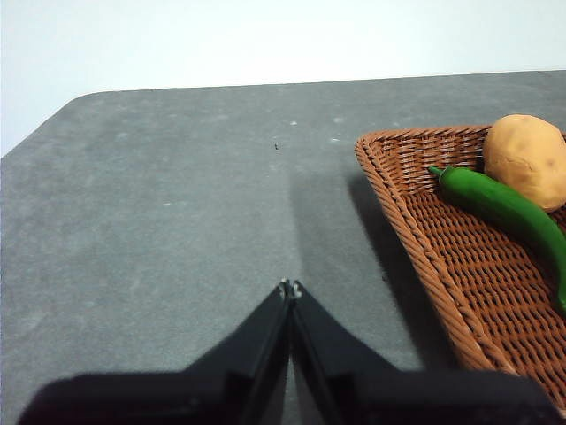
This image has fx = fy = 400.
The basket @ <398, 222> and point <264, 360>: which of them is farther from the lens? The basket @ <398, 222>
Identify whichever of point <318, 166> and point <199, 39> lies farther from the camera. Point <199, 39>
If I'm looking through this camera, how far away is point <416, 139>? 37.8 cm
